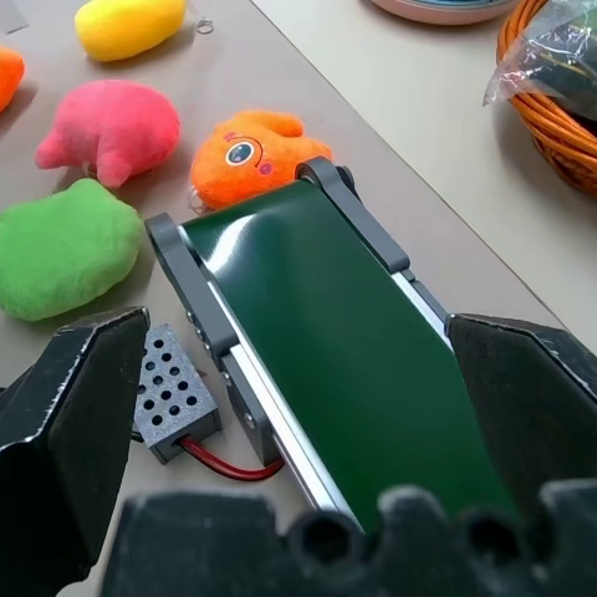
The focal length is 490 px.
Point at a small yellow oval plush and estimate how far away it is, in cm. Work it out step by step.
Location: (128, 26)
Opposite edges: (76, 31), (178, 31)
Span in pixels = 178 − 76 = 102 px
Real span ≈ 9.0 cm
Distance from the camera = focal length × real span ÷ span in pixels = 490 × 9.0 ÷ 102 = 43.2 cm
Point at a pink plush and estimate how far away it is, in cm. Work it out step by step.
Location: (111, 128)
Opposite edges: (54, 115), (174, 150)
Span in pixels = √((174 − 54)² + (150 − 115)²) = 125 px
Real span ≈ 8.8 cm
Distance from the camera = focal length × real span ÷ span in pixels = 490 × 8.8 ÷ 125 = 34.5 cm
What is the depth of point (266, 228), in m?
0.26
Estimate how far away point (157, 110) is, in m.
0.35
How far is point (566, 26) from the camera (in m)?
0.32
